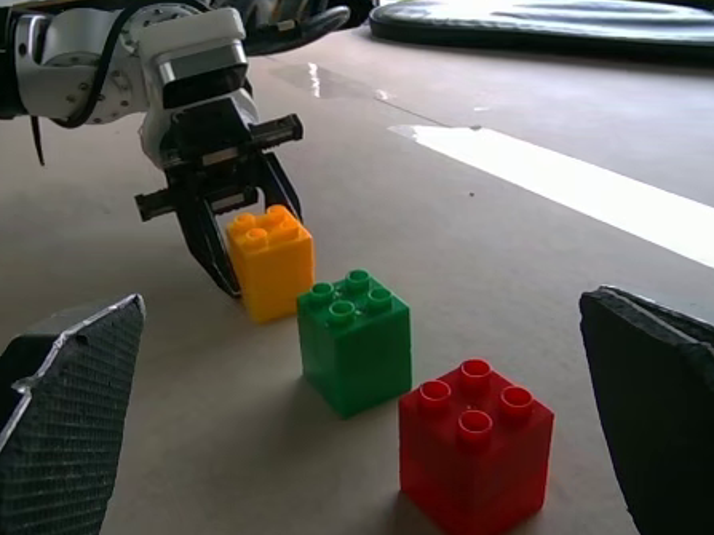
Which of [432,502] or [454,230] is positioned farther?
[454,230]

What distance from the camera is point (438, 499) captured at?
0.18m

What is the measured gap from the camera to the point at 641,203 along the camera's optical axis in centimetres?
35.0

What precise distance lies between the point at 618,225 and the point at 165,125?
0.772 ft

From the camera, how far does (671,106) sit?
48.9 cm

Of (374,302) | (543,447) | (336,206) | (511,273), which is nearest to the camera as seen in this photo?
(543,447)

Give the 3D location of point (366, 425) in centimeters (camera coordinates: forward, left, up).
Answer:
(22.4, -0.3, -5.5)

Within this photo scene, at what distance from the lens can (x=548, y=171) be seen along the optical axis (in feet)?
1.30

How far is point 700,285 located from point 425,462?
169 millimetres

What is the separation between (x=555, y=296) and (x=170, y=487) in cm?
17.6

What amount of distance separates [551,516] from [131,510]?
126 mm

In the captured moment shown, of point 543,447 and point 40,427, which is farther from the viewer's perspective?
point 543,447

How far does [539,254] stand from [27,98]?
29.2 centimetres

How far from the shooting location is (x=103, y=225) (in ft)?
1.22

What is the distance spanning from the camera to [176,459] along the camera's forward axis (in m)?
0.21

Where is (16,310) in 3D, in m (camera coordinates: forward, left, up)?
(0.301, 0.168, -0.022)

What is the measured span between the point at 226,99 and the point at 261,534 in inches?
8.14

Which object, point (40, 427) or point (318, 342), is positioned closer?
point (40, 427)

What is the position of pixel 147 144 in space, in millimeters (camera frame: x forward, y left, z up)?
(317, 108, 63)

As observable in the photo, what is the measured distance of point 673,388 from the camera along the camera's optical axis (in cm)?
7.6

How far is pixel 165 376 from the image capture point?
0.825ft

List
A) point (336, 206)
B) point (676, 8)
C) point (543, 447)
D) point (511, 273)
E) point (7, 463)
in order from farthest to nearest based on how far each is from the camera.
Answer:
1. point (676, 8)
2. point (336, 206)
3. point (511, 273)
4. point (543, 447)
5. point (7, 463)

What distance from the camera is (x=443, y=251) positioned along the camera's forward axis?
0.32 meters
